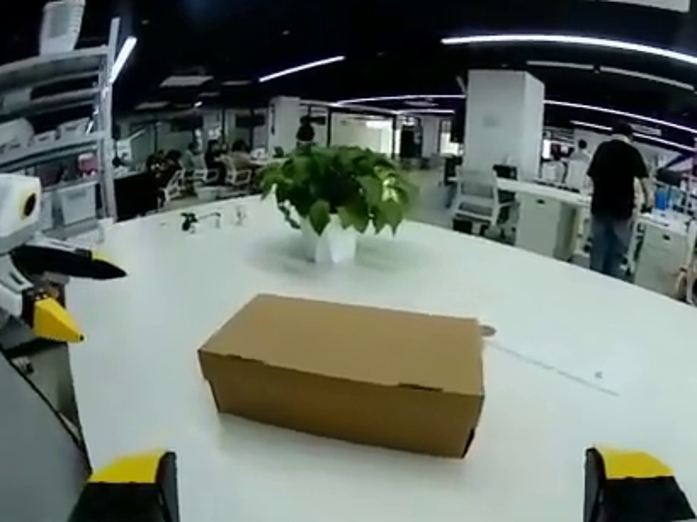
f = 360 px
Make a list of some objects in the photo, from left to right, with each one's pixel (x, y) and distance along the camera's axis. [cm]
- white office chair: [175, 187], 472.6 cm
- white office chair: [237, 177], 521.3 cm
- green potted plant: [332, 196], 76.5 cm
- brown cardboard box: [359, 374], 32.9 cm
- white office chair: [478, 199], 331.8 cm
- white desk: [551, 220], 284.3 cm

